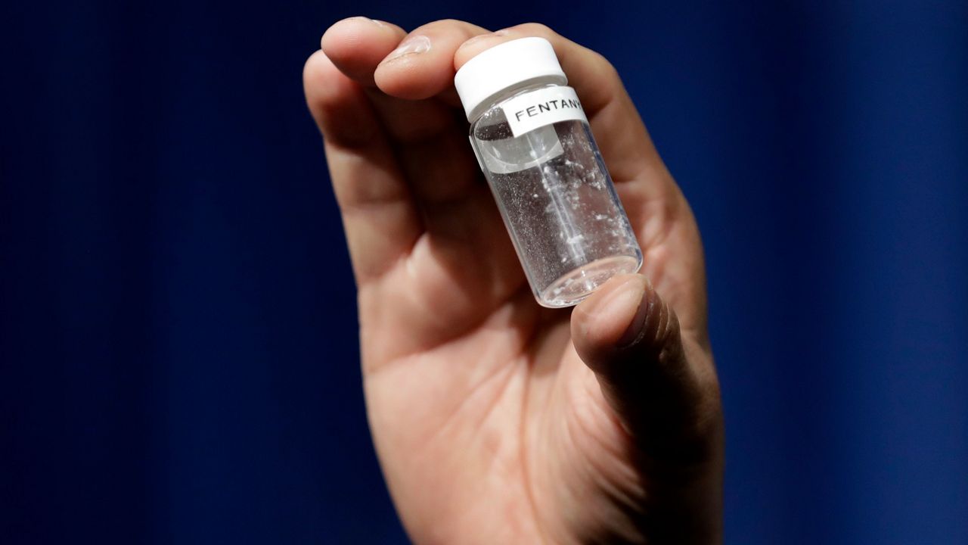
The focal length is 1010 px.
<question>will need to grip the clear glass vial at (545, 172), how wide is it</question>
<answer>2.4 centimeters</answer>
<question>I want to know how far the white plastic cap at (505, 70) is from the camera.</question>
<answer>21.7 centimeters</answer>
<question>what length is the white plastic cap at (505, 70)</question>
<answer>2.2 centimeters</answer>
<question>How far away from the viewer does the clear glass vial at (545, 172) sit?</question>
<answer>22.0 centimeters</answer>
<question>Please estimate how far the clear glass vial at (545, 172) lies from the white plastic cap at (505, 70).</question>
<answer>2.3 centimeters</answer>
